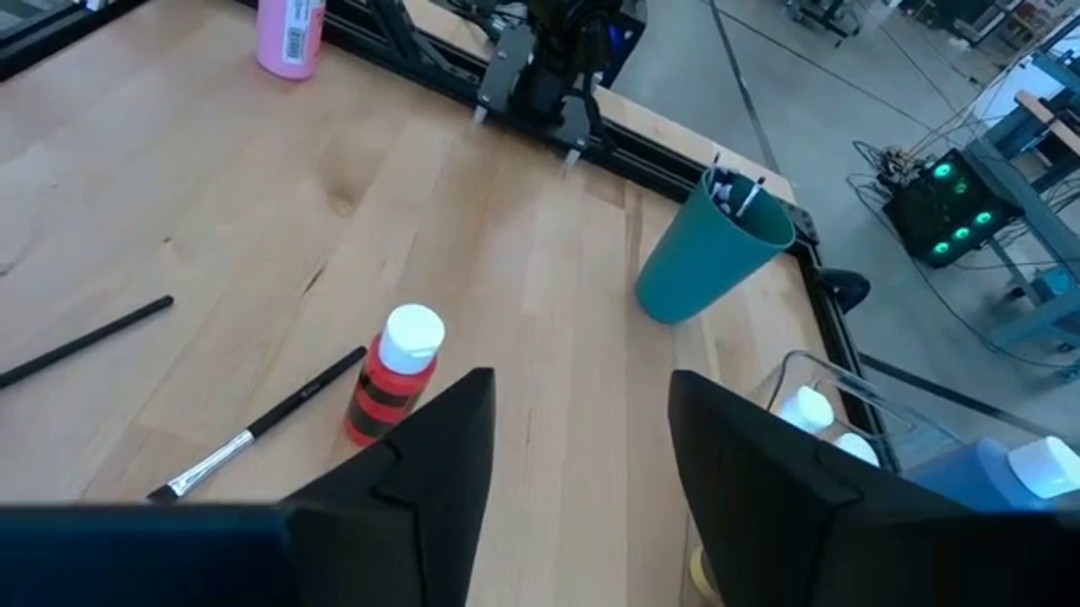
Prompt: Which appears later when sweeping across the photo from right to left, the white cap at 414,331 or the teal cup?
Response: The white cap

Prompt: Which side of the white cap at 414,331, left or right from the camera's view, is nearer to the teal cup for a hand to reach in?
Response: Right

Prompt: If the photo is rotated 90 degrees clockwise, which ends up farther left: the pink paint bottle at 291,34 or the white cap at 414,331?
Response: The white cap

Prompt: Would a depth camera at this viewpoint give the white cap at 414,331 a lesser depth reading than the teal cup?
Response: Yes

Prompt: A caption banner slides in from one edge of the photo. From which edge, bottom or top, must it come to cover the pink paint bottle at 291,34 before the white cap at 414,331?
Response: Top

